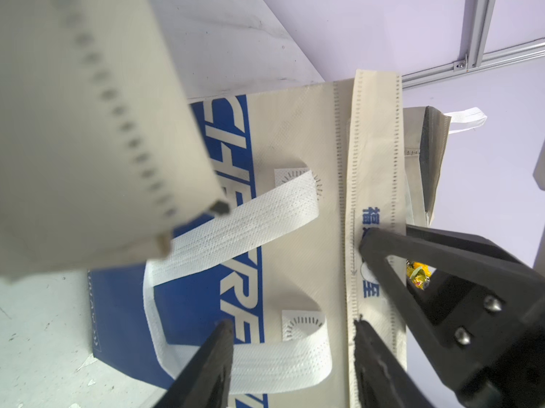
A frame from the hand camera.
Looking through the camera, pixel 482,39 is about 20.1 in away.
The difference in camera distance, pixel 542,73 minus pixel 276,227, is 15.4 in.
The distance between the lens and pixel 376,192 is 5.4 in.
The camera is separated from pixel 198,260 by 6.2 in.
Looking through the camera, pixel 512,217 is about 21.7 in away.
